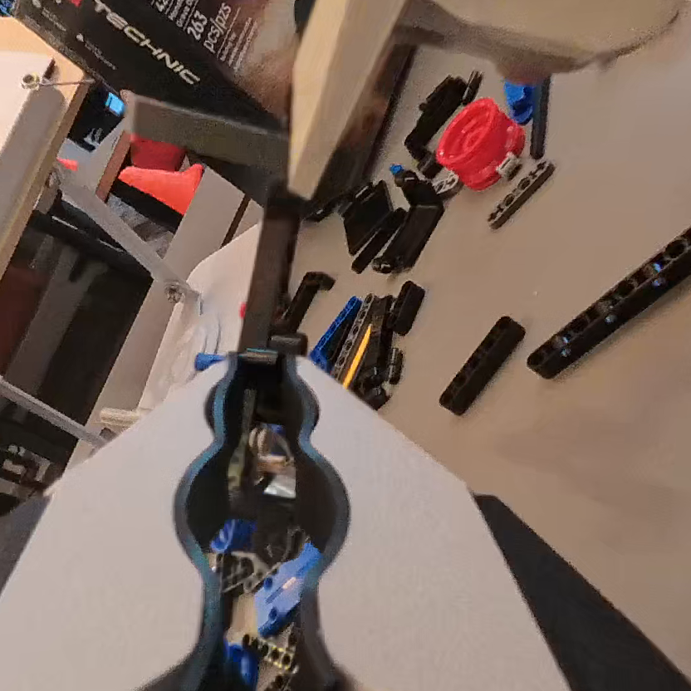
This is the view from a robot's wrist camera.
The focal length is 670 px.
The real-world distance between the spot at pixel x=318, y=325 and the spot at pixel x=166, y=287 is approximately 19.7 centimetres.
The real-world distance between the spot at pixel x=370, y=427 and the spot at pixel x=562, y=419 is approximately 12.7 centimetres.
The real-world distance between the spot at pixel x=276, y=237 and the spot at pixel x=441, y=105 is approximately 22.8 centimetres.
In the depth comparison of the spot at pixel x=166, y=287 and the spot at pixel x=113, y=602, the closer one is the spot at pixel x=113, y=602.
The spot at pixel x=370, y=427 has a depth from the camera of 11.0 centimetres.
Along the camera's viewing axis, the spot at pixel x=318, y=325 is 37.2 centimetres out.
Relative to the camera, the spot at pixel x=276, y=237 sits at a depth of 16.2 centimetres.
Looking at the spot at pixel x=562, y=419 and the spot at pixel x=441, y=105, the one further back is the spot at pixel x=441, y=105.
